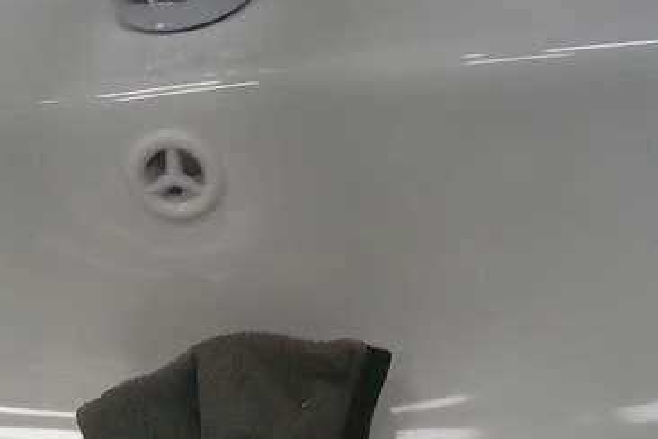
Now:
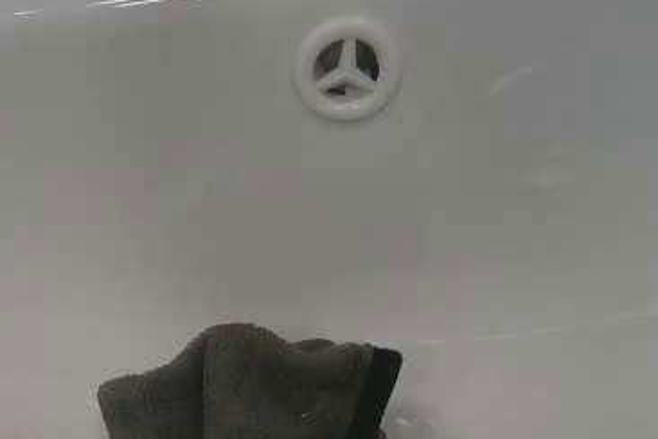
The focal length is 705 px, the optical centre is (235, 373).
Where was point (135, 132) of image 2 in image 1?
[0, 232]
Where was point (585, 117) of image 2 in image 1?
[390, 212]
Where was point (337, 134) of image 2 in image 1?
[175, 230]
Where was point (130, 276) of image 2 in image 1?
[10, 361]
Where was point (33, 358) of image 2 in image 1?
out of view
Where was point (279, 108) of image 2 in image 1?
[121, 210]
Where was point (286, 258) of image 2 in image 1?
[147, 342]
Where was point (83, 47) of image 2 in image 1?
out of view
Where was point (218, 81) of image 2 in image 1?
[66, 188]
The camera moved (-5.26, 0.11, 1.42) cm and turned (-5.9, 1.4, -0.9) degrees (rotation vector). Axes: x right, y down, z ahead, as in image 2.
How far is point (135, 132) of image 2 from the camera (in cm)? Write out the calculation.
In image 1: (0, 232)
Lens distortion: small
Corrected for the turn = (0, 232) rotated by (5.9, -1.4, 0.9) degrees = (-23, 149)
Parallax in x = -23 - 135 = -158 px
Pixels from centre = -23 - 235 = -258 px
Depth = (focal length * move right - pixels from centre * move ahead) / parallax = (705 * (-5.26) - (-258) * 1.42) / (-158) = (-3708.3 - (-366.36)) / (-158) = -3341.94 / (-158) = 21.2 cm
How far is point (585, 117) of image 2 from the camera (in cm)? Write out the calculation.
In image 1: (390, 212)
Lens distortion: small
Corrected for the turn = (390, 212) rotated by (5.9, -1.4, 0.9) degrees = (379, 137)
Parallax in x = 379 - 585 = -206 px
Pixels from centre = 379 - 235 = 144 px
Depth = (focal length * move right - pixels from centre * move ahead) / parallax = (705 * (-5.26) - 144 * 1.42) / (-206) = (-3708.3 - 204.48) / (-206) = -3912.78 / (-206) = 19.0 cm
